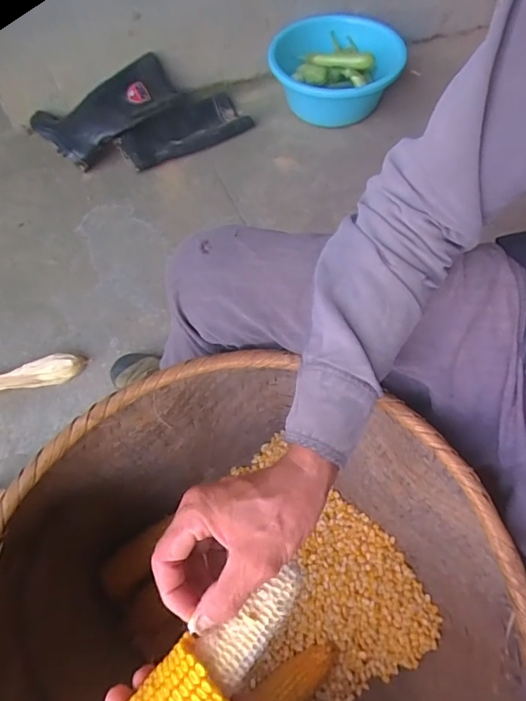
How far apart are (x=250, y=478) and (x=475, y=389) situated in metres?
0.25

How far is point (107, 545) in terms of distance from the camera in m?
0.66

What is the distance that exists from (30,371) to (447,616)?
84.6 centimetres

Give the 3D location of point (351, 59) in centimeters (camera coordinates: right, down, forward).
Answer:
(24.1, -79.3, 119.4)

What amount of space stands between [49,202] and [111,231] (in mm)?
218

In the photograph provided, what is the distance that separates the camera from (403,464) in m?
0.50

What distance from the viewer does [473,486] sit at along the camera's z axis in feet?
1.23

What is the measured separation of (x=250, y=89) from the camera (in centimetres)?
130.9

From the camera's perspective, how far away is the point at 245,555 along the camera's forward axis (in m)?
0.29

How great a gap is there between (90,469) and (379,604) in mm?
453

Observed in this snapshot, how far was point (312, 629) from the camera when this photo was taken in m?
0.63

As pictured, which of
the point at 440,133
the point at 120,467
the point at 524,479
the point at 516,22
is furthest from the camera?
the point at 120,467

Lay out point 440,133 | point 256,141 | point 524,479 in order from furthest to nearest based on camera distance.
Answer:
1. point 256,141
2. point 524,479
3. point 440,133

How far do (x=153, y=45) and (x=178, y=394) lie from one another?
3.589 ft

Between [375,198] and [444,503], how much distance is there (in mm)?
322

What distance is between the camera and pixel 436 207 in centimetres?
33.1

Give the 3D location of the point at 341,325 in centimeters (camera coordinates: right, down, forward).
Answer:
(5.9, -1.9, 33.0)

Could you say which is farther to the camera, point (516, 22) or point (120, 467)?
point (120, 467)

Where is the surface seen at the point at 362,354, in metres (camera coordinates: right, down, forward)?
(0.074, 0.003, 0.327)

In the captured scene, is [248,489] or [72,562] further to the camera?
[72,562]

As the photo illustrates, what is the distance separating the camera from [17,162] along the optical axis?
4.225 ft

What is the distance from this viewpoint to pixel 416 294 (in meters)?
0.35
